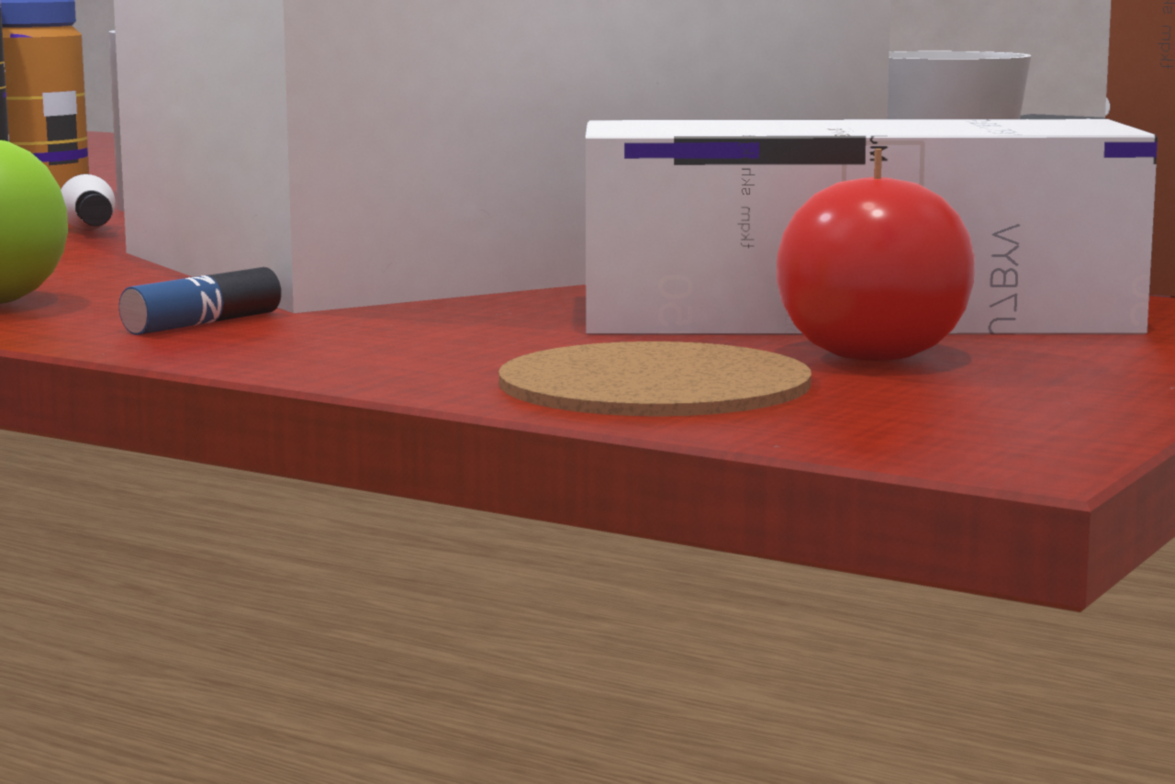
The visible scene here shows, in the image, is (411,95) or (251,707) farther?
(251,707)

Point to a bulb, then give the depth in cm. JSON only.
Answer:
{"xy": [88, 202], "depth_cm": 102.2}

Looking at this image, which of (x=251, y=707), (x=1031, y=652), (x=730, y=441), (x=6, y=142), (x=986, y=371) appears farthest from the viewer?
(x=1031, y=652)

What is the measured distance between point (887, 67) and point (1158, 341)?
0.817ft

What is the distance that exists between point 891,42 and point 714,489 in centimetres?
367.7

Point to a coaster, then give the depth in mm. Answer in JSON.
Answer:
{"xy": [654, 378], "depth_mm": 663}

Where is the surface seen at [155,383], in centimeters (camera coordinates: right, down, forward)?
(-14.7, -0.3, 69.7)

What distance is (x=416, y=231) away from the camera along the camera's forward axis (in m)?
0.833

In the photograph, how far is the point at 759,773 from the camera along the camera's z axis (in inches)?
103.35

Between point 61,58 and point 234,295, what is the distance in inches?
14.52

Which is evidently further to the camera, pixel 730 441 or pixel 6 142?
pixel 6 142

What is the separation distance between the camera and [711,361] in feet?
2.269

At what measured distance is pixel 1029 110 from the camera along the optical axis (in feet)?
13.465

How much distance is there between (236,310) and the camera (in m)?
0.790

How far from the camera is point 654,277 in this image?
2.483 ft

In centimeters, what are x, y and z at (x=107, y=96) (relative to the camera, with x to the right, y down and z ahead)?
(-107.2, -66.0, 456.9)

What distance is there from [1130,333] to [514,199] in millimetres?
258

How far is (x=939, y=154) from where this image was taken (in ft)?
2.448

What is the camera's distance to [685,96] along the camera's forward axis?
0.890 meters
